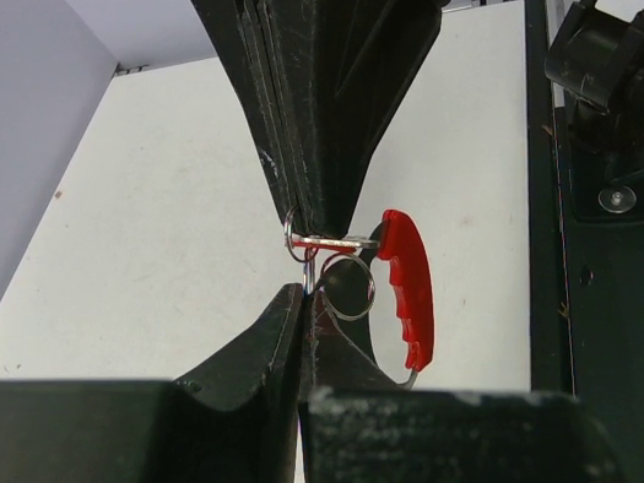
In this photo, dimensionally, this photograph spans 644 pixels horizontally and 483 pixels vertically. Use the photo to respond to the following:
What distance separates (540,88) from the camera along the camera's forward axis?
53.9 cm

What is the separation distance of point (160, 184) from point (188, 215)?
0.289 feet

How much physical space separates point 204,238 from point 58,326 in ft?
0.737

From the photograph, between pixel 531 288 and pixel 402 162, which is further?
pixel 402 162

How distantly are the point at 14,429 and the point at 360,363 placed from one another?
6.3 cm

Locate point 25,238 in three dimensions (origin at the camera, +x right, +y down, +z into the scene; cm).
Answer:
(-45.3, -0.5, 72.7)

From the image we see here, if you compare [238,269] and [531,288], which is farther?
[238,269]

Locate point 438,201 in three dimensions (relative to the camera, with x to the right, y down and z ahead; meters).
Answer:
(0.123, -0.042, 0.511)

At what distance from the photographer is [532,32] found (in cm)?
58.5

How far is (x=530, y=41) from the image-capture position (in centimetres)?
57.9

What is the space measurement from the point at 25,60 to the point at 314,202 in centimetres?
80.3

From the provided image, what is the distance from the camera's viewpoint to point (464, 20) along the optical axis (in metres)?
0.633

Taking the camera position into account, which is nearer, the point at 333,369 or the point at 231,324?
the point at 333,369

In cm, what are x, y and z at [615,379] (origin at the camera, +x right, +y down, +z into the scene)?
(23.0, 10.8, 37.5)

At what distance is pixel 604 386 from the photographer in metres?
0.375

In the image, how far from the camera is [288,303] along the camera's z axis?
12.5cm

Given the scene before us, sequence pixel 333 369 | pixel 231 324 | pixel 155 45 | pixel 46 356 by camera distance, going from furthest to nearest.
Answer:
1. pixel 155 45
2. pixel 46 356
3. pixel 231 324
4. pixel 333 369

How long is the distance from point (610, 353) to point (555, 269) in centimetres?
8.5

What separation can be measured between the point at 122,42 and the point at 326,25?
899mm

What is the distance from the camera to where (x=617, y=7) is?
349mm

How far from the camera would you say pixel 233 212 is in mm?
606

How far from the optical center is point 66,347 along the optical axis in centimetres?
59.3

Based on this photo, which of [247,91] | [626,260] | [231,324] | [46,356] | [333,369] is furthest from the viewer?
[46,356]
